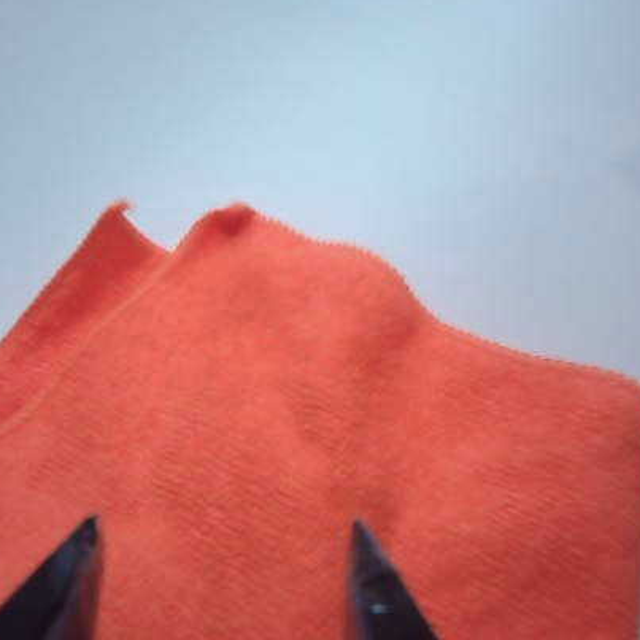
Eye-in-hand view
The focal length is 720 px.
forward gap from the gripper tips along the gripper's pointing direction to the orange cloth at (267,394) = 3.5 inches
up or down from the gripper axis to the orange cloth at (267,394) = down
